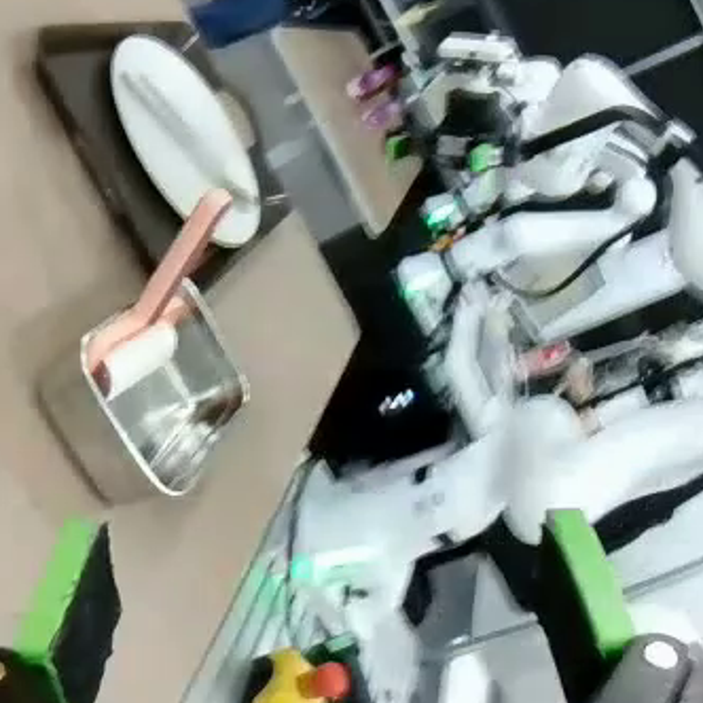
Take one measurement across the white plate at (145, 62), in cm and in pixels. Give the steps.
True size ≈ 26.3 cm
Edge pixels: (127, 38), (243, 242)
Apparent size = √((243 - 127)² + (242 - 38)²) = 235 px
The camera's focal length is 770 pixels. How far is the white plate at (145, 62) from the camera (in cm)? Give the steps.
Distance = focal length · true size / apparent size = 770 · 26.3 / 235 = 86.2 cm
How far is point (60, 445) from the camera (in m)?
0.492
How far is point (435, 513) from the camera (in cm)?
96.2
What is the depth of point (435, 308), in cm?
207.3
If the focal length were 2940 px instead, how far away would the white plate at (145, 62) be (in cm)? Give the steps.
Distance = focal length · true size / apparent size = 2940 · 26.3 / 235 = 329.0 cm
